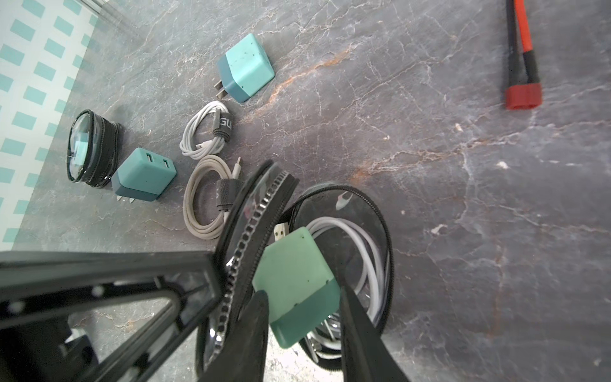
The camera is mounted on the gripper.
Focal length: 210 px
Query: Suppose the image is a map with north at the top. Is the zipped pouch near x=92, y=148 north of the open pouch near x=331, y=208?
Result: yes
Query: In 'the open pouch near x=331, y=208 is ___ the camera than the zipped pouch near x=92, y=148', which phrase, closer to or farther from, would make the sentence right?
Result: closer to
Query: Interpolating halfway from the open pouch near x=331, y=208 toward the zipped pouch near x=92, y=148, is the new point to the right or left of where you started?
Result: left
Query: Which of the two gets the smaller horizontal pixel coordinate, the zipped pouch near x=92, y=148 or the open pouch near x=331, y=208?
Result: the zipped pouch
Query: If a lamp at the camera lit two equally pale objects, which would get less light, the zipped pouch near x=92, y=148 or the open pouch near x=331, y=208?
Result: the zipped pouch
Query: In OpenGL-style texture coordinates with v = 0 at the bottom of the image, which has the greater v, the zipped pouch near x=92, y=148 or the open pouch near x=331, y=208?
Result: the zipped pouch
